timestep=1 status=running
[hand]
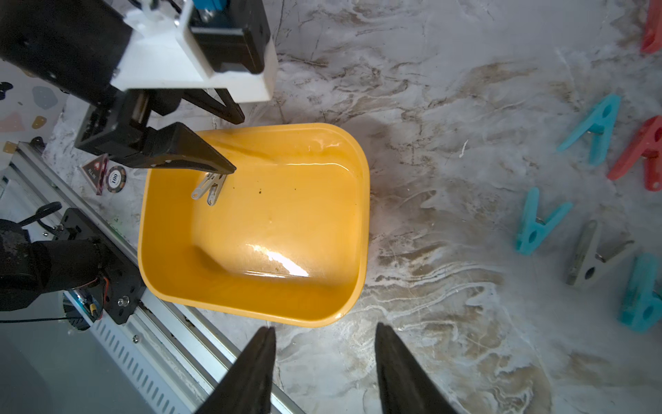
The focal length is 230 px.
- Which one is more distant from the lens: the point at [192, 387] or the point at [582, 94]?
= point at [192, 387]
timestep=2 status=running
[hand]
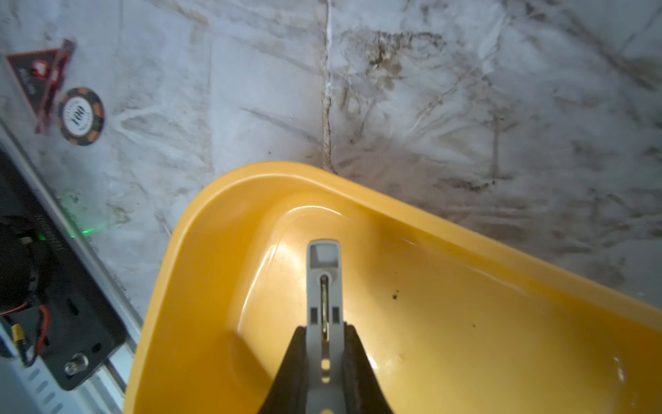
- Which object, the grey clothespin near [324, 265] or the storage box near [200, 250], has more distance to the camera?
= storage box
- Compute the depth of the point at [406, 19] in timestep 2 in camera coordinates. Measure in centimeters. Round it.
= 14
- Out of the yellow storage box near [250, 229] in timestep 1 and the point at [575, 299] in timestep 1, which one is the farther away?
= yellow storage box near [250, 229] in timestep 1
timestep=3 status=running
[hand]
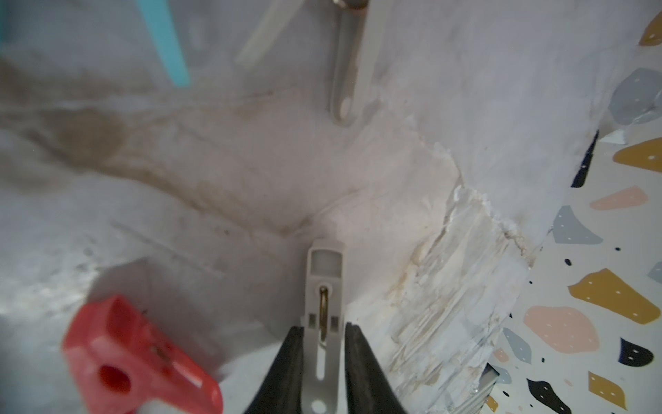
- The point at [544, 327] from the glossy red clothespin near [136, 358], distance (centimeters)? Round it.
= 39
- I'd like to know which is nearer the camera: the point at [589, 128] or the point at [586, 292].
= point at [589, 128]
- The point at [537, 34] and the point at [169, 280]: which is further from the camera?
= point at [537, 34]
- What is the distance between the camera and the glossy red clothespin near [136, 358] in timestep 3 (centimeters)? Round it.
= 6
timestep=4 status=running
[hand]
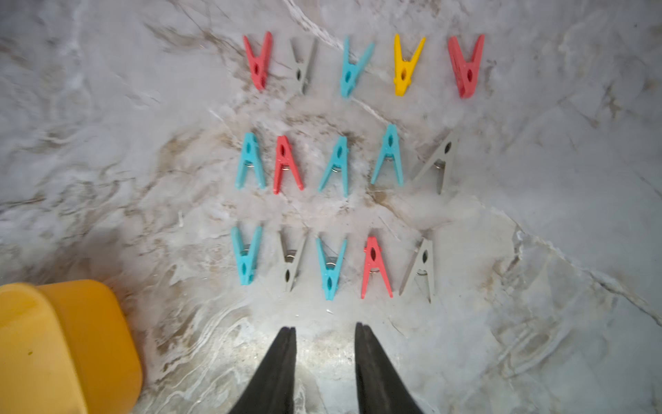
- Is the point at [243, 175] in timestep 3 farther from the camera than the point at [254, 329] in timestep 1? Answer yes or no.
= No.
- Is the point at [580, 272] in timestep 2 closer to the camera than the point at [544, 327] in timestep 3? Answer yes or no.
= Yes.
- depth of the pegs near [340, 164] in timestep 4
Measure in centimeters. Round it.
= 23
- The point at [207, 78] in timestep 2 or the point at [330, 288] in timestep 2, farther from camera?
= point at [207, 78] in timestep 2
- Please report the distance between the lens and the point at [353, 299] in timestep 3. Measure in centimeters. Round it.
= 11
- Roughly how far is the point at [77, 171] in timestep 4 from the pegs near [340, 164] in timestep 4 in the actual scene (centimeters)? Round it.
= 31
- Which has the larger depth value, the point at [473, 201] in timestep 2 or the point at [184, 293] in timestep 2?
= point at [473, 201] in timestep 2
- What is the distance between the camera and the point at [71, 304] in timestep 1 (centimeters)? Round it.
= 35
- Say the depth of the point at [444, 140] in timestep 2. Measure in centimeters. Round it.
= 14
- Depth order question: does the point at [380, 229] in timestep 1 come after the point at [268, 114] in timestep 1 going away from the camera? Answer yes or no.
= No.
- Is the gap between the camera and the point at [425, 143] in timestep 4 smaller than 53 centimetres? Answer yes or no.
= Yes.
